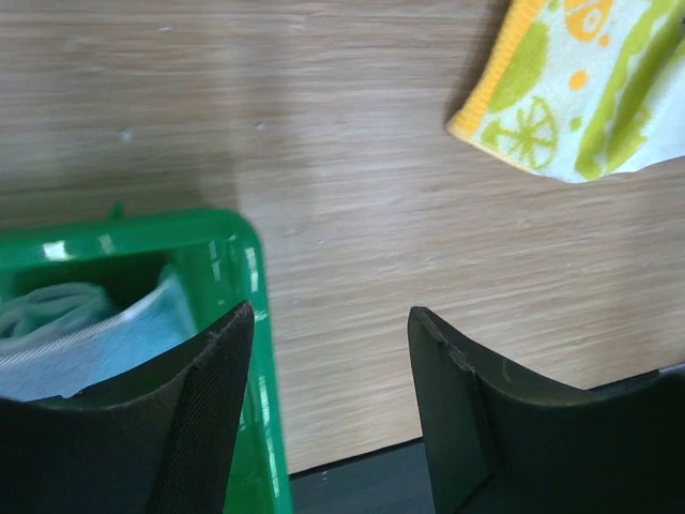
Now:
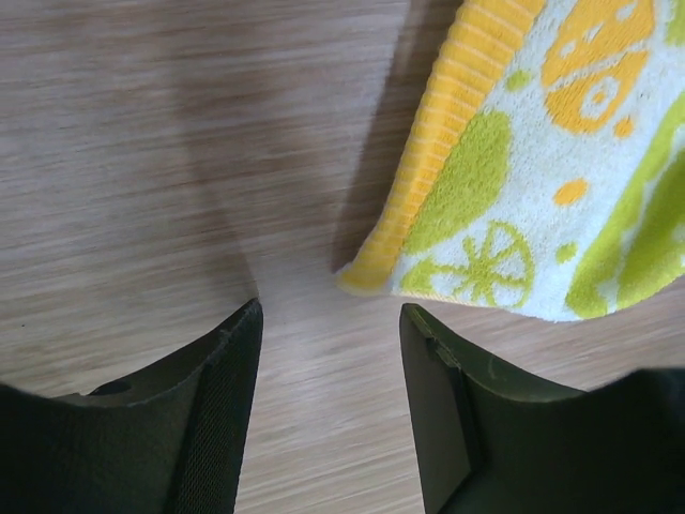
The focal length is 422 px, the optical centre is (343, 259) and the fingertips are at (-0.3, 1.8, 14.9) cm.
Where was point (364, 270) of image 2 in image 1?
[461, 125]
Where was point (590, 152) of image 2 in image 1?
[588, 53]
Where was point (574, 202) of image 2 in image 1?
[579, 88]
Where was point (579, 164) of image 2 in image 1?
[582, 60]
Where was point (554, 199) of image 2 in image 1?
[569, 84]
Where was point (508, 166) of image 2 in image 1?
[546, 57]
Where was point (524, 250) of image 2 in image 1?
[552, 121]
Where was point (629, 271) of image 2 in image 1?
[612, 147]
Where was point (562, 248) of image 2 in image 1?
[573, 120]
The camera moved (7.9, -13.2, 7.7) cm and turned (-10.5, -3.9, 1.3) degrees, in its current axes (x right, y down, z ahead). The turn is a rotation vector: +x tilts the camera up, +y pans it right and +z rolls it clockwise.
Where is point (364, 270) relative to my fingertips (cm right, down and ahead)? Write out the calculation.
In image 1: (461, 125)
Lens distortion: small
Without the rotation = (461, 125) rotated by (10.5, 3.9, -1.3) degrees = (500, 26)
Disparity in y = 26 - 270 = -244 px
Pixels from centre = 26 - 259 = -233 px
Depth = (focal length · move down - pixels from centre · move ahead) / disparity = (422 · (-13.2) - (-233) · 7.7) / (-244) = (-5570.4 - (-1794.1)) / (-244) = -3776.3 / (-244) = 15.5 cm
Right of the camera = (x - centre x) · depth / focal length = (364 - 343) · 15.5 / 422 = 0.8 cm
Down from the camera = (y - centre y) · depth / focal length = (270 - 259) · 15.5 / 422 = 0.4 cm
From the fingertips = (right, down, depth) - fingertips = (0.8, 0.4, 15.5) - (-0.3, 1.8, 14.9) = (1.1, -1.4, 0.6) cm
Is that point where the fingertips would close? maybe
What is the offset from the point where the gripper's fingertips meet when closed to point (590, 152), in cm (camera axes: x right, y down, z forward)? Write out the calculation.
In image 1: (588, 53)
Lens distortion: small
Without the rotation = (588, 53) rotated by (10.5, 3.9, -1.3) degrees = (655, -74)
Disparity in y = -74 - 152 = -226 px
Pixels from centre = -74 - 259 = -333 px
Depth = (focal length · move down - pixels from centre · move ahead) / disparity = (422 · (-13.2) - (-333) · 7.7) / (-226) = (-5570.4 - (-2564.1)) / (-226) = -3006.3 / (-226) = 13.3 cm
Right of the camera = (x - centre x) · depth / focal length = (590 - 343) · 13.3 / 422 = 7.8 cm
Down from the camera = (y - centre y) · depth / focal length = (152 - 259) · 13.3 / 422 = -3.4 cm
From the fingertips = (right, down, depth) - fingertips = (7.8, -3.4, 13.3) - (-0.3, 1.8, 14.9) = (8.1, -5.2, -1.6) cm
Is that point where the fingertips would close? no
